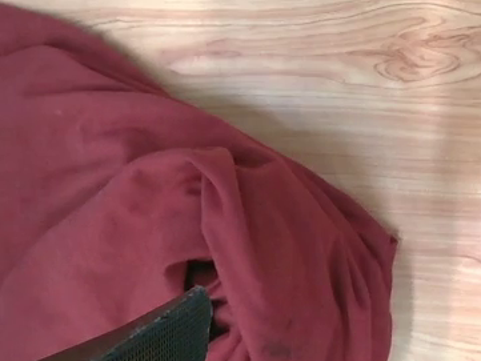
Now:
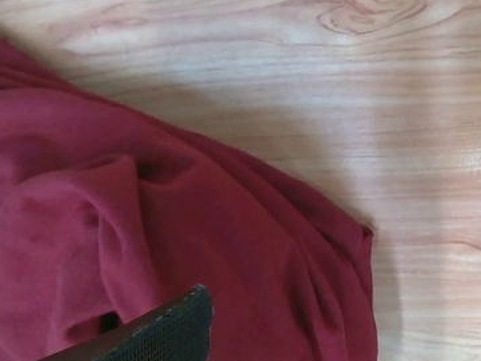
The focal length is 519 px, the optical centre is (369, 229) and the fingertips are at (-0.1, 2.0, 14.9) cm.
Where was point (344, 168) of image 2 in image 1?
[380, 186]
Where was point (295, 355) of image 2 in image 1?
[330, 323]
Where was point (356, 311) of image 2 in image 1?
[379, 301]
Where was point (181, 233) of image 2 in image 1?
[263, 206]
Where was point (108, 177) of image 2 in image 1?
[213, 157]
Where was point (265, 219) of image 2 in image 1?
[320, 211]
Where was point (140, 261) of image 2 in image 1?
[237, 217]
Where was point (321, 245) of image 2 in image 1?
[357, 243]
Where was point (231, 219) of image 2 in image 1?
[297, 205]
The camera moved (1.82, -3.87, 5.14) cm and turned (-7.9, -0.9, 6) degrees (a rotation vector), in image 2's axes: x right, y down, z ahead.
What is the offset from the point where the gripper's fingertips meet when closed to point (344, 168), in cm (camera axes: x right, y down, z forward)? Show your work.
Match in image 1: (380, 186)
Lens distortion: small
Without the rotation = (380, 186) rotated by (7.9, 0.9, -6) degrees = (380, 111)
Parallax in y = 111 − 168 = -57 px
Pixels from centre = 111 − 229 = -118 px
Depth = (focal length × move down − pixels from centre × move ahead) / parallax = (519 × (-3.87) − (-118) × 5.14) / (-57) = (-2008.53 − (-606.52)) / (-57) = -1402.01 / (-57) = 24.6 cm
Right of the camera = (x − centre x) × depth / focal length = (344 − 369) × 24.6 / 519 = -1.2 cm
Down from the camera = (y − centre y) × depth / focal length = (168 − 229) × 24.6 / 519 = -2.9 cm
Offset = (right, down, depth) − fingertips = (-1.2, -2.9, 24.6) − (-0.1, 2.0, 14.9) = (-1.1, -4.9, 9.7) cm
Between the fingers? no
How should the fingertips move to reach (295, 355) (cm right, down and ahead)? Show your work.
Match in image 1: (330, 323)
Lens distortion: small
Without the rotation = (330, 323) rotated by (7.9, 0.9, -6) degrees = (345, 254)
Parallax in y = 254 − 355 = -101 px
Pixels from centre = 254 − 229 = 25 px
Depth = (focal length × move down − pixels from centre × move ahead) / parallax = (519 × (-3.87) − 25 × 5.14) / (-101) = (-2008.53 − 128.5) / (-101) = -2137.03 / (-101) = 21.2 cm
Right of the camera = (x − centre x) × depth / focal length = (295 − 369) × 21.2 / 519 = -3.0 cm
Down from the camera = (y − centre y) × depth / focal length = (355 − 229) × 21.2 / 519 = 5.1 cm
Offset = (right, down, depth) − fingertips = (-3.0, 5.1, 21.2) − (-0.1, 2.0, 14.9) = (-2.9, 3.1, 6.3) cm
Between the fingers? no
